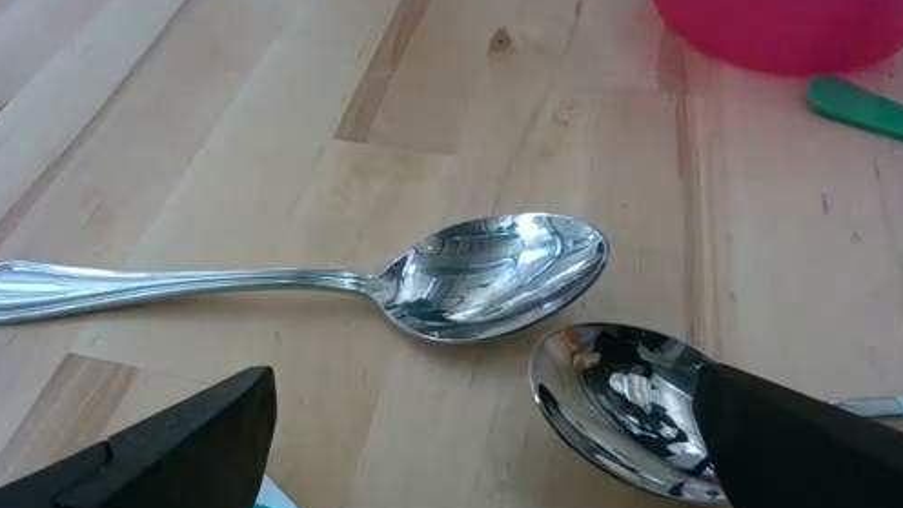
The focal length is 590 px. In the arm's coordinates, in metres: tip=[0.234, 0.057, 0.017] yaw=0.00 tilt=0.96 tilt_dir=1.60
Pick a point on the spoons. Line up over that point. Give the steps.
Spoons: at (303, 281)
Spot straight below the gripper: (482, 459)
Offset right in the picture: about -0.049 m
Offset up in the picture: about 0.050 m
Picture right, in the arm's axes = (cos(yaw), sin(yaw)) = (cos(0.00), sin(0.00)) = (1.000, 0.000)
Picture up, in the arm's axes = (-sin(yaw), cos(yaw)) = (0.000, 1.000)
Move = offset right * picture right + offset up * picture up = -0.049 * (1.000, 0.000) + 0.050 * (0.000, 1.000) = (-0.049, 0.050) m
New position = tip + move = (0.234, 0.057) + (-0.049, 0.050) = (0.185, 0.107) m
Length of the move = sqrt((-0.049)^2 + 0.050^2) = 0.070 m
Lined up before moving (within 0.02 m)? 0.070 >= 0.02, so no
